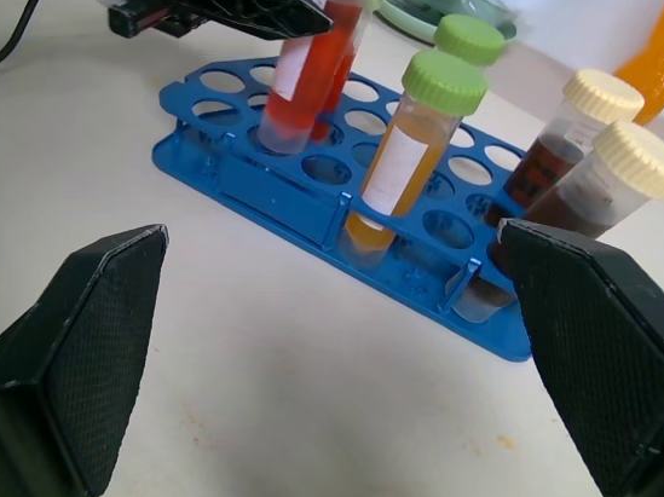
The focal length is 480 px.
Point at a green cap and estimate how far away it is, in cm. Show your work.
Pixel: (438, 80)
Edge pixels: (409, 65), (480, 101)
Size in pixels = √((480 − 409)² + (101 − 65)²) = 80 px
Actual size ≈ 3.2 cm
Distance from the camera = focal length × actual size / size in pixels = 480 × 3.2 / 80 = 19.2 cm
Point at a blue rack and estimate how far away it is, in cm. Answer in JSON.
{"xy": [301, 197], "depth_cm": 24.8}
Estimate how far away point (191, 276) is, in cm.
24.0
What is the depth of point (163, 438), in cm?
18.1
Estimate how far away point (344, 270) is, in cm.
26.3
